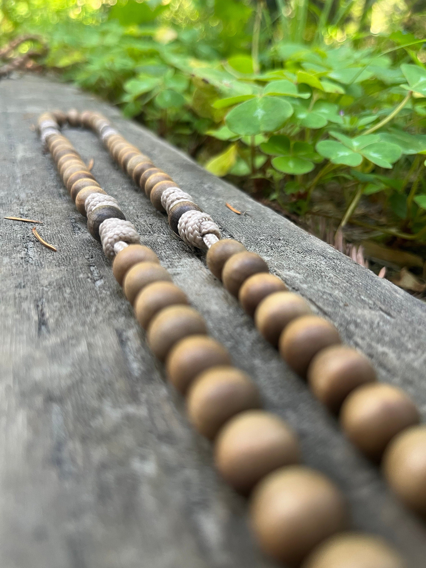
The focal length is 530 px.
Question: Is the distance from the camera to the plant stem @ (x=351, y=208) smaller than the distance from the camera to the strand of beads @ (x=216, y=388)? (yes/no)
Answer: No

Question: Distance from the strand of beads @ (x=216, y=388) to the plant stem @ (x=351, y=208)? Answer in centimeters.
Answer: I get 8.1 cm.

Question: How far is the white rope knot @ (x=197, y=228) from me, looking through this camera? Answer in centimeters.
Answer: 9.4 cm or so.

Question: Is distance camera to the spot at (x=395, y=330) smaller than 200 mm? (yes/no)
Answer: Yes

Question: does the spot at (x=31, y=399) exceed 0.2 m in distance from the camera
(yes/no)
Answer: No

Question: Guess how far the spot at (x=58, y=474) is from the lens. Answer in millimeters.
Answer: Somewhere near 61 mm.

